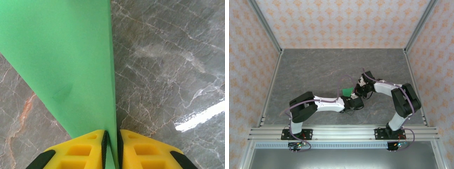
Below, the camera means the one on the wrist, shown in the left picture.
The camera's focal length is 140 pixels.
* **pre-approach end effector alignment for the paper plane at pixel (70, 52):** left: 28 millimeters; up: 51 millimeters
* **the paper plane at pixel (70, 52) observed depth:** 90 millimeters
